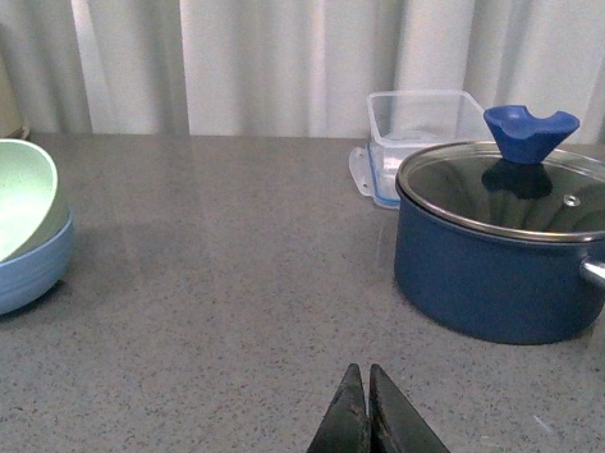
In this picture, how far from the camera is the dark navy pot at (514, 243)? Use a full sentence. The depth of the dark navy pot at (514, 243) is 12.0 inches.
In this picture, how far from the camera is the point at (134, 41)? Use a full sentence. The depth of the point at (134, 41) is 28.1 inches.
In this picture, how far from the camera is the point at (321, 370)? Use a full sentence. The depth of the point at (321, 370) is 12.8 inches.
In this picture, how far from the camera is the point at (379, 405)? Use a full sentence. The depth of the point at (379, 405) is 3.3 inches.
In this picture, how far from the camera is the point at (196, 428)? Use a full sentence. The depth of the point at (196, 428) is 11.2 inches.
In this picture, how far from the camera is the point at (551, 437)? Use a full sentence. The depth of the point at (551, 437) is 10.9 inches.
